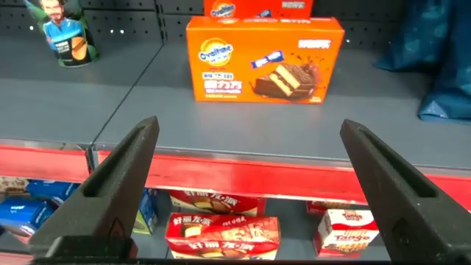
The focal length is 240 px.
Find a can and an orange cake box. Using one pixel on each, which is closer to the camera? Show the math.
Can: at (66, 33), depth ≈ 36.6 cm
Orange cake box: at (263, 59), depth ≈ 30.0 cm
Comparison: 30.0 < 36.6
Answer: orange cake box
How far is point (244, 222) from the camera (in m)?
0.541
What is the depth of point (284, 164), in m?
0.262
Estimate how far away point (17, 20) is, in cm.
47.8
